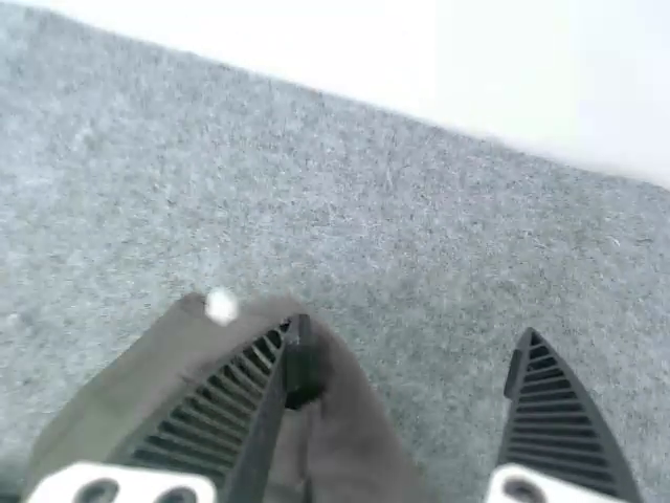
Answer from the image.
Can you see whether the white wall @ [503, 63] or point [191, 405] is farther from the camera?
I think the white wall @ [503, 63].
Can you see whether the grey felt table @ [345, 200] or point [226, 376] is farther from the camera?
I think the grey felt table @ [345, 200].
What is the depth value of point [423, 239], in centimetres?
Around 28 centimetres.
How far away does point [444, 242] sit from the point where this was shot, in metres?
The camera is 0.28 metres from point [444, 242].
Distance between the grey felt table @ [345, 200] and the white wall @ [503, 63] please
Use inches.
Best guess: 5 inches.
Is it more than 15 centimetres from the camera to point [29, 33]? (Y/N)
Y
